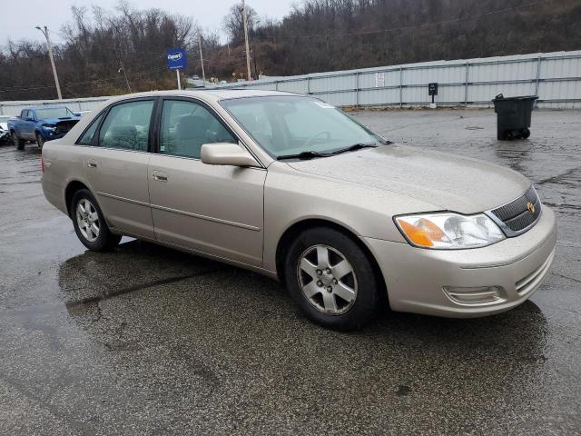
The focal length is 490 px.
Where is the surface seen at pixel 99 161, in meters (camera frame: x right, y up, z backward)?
(-1.85, 0.55, -4.77)

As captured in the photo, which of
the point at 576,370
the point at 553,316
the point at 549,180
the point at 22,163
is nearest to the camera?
the point at 576,370

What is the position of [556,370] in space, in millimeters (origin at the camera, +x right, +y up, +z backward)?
(1478, -846, -2736)

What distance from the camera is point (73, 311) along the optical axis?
12.5 feet

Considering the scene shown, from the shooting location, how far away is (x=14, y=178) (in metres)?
11.8

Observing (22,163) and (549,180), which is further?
(22,163)

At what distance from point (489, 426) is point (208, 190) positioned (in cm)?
244

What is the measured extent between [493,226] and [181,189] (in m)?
2.36

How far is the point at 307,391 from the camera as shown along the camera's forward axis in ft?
8.74

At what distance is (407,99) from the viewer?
25.4 meters

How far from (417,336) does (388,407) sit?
796 millimetres

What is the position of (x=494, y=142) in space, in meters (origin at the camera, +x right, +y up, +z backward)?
(5.02, 1.87, -12.12)

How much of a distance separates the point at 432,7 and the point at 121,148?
273 ft

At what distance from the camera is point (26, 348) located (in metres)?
3.26

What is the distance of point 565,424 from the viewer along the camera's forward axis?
90.7 inches

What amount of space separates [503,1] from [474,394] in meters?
82.2

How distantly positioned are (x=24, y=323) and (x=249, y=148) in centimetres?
211

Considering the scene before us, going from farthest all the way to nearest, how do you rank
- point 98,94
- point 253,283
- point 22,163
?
point 98,94 → point 22,163 → point 253,283

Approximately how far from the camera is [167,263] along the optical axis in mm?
4809

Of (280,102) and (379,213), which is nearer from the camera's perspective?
(379,213)

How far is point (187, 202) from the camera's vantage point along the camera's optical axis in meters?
3.93

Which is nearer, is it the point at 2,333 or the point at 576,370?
the point at 576,370

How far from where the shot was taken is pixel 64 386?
2.79 metres
